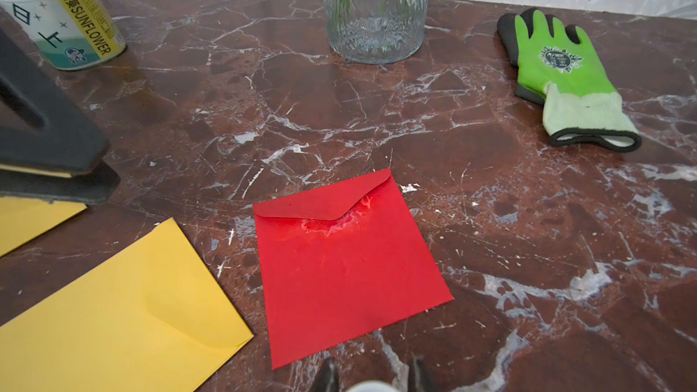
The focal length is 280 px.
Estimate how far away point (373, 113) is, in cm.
28.0
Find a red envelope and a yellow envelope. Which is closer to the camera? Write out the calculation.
Red envelope: at (351, 274), depth: about 17.8 cm
Yellow envelope: at (95, 362), depth: about 15.1 cm
Comparison: 15.1 < 17.8
Answer: yellow envelope
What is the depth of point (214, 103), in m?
0.289
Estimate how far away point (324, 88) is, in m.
0.305
